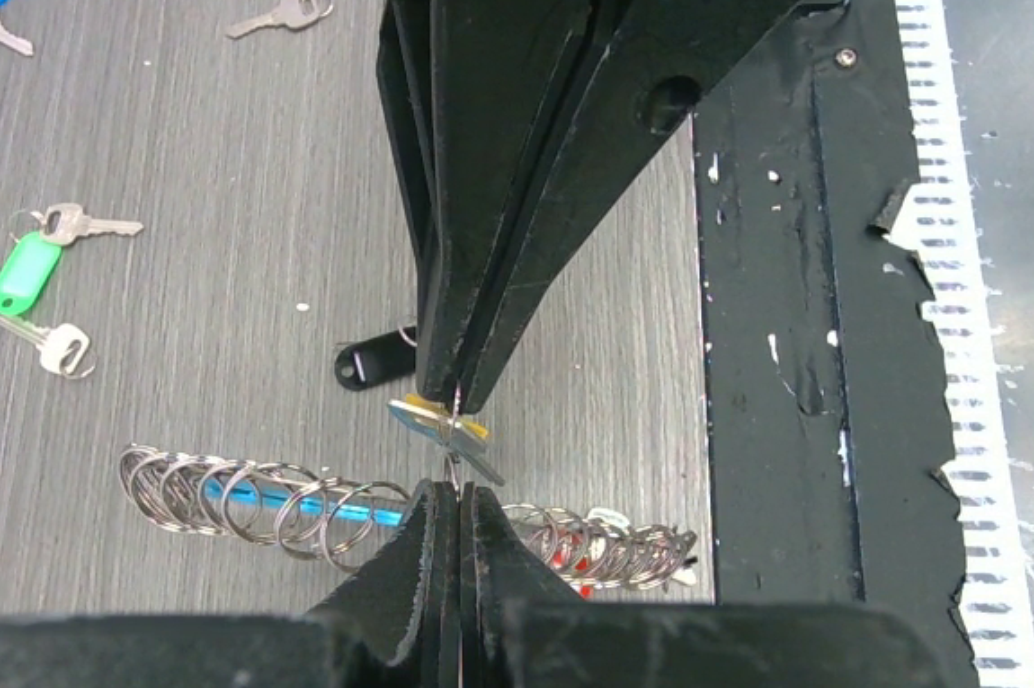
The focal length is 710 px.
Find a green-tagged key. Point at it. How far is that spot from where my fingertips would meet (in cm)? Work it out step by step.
Where the fingertips would meet: pixel (456, 498), depth ≈ 14.9 cm
Green-tagged key: pixel (33, 259), depth ≈ 35.2 cm
Ahead = object depth − fingertip depth = 35.2 − 14.9 = 20.3 cm
Right of the fingertips ≈ -21.8 cm
Down from the fingertips ≈ -9.5 cm
Distance = √(ahead² + right² + down²) = √(20.3² + (-21.8)² + (-9.5)²) = 31.3 cm
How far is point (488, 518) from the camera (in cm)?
11.7
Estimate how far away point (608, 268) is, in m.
0.337
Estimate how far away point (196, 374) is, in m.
0.337
